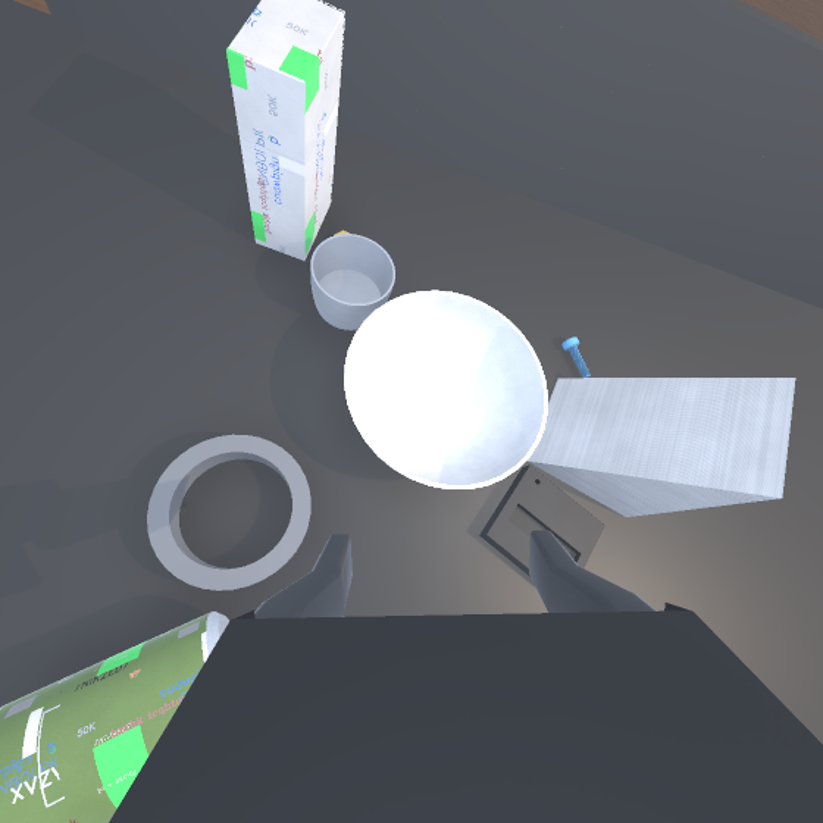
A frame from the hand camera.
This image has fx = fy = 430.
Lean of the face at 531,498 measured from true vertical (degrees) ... 89
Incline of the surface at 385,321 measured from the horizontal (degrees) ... 70
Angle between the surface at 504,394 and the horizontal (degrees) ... 50
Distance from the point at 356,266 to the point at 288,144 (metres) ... 0.12
